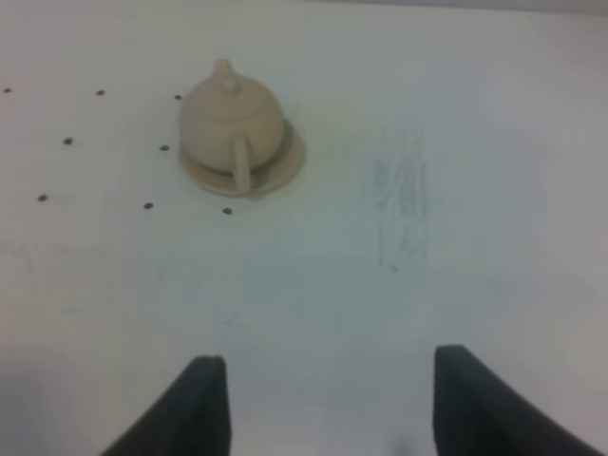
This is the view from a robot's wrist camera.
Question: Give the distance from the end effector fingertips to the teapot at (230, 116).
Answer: 350 mm

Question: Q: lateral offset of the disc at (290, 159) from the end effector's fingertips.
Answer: 14 mm left

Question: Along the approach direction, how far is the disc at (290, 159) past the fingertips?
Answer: 382 mm

